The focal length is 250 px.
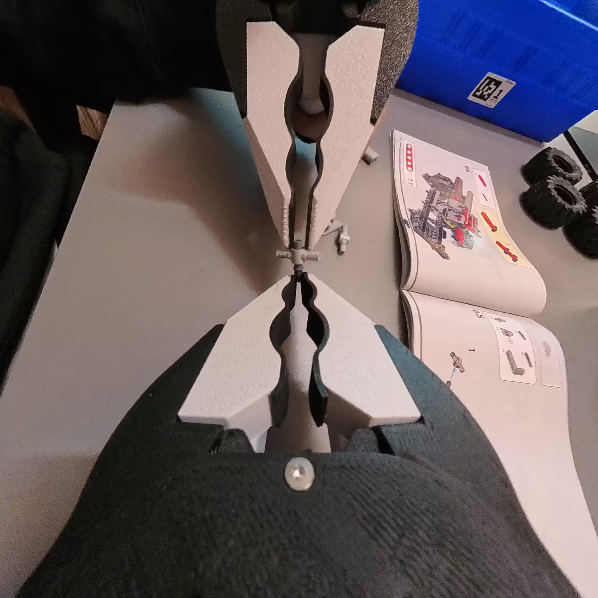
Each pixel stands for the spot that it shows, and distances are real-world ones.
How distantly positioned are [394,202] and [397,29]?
130 millimetres

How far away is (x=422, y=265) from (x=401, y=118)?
0.213 m

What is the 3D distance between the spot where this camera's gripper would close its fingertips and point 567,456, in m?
0.226

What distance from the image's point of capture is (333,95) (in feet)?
0.389

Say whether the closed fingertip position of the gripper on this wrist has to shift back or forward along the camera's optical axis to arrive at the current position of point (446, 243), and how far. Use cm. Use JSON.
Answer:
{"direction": "forward", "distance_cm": 5.7}

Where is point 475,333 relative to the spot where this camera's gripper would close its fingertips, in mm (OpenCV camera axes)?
(128, 39, 29)

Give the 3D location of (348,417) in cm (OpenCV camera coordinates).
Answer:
(1.3, 3.2, 6.7)

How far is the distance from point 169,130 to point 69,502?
0.786ft

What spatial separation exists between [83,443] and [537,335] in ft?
0.976

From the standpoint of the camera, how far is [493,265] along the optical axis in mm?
209

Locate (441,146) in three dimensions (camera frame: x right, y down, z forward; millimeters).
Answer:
(164, -176, 289)

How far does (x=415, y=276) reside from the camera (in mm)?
188

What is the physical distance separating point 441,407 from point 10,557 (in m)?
0.170

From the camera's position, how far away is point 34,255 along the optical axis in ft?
0.530

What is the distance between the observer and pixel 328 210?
0.421 feet

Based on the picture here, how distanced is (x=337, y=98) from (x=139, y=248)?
0.140 m

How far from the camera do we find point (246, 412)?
6.5 centimetres

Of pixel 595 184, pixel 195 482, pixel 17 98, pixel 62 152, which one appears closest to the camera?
pixel 195 482

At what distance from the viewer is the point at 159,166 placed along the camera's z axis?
0.184 meters

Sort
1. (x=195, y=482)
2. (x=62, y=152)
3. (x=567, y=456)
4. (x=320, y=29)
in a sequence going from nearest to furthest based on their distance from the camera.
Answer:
(x=195, y=482)
(x=320, y=29)
(x=567, y=456)
(x=62, y=152)

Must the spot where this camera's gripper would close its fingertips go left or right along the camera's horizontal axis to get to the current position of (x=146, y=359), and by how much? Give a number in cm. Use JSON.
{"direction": "left", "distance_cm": 8.3}

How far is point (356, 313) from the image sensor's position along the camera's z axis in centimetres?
10.1

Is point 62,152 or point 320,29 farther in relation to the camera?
point 62,152

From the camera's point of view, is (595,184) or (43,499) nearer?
(43,499)

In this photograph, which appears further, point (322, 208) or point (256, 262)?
point (256, 262)

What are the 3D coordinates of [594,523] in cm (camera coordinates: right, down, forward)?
(19.1, 14.5, 16.2)

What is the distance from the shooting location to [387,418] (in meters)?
0.064
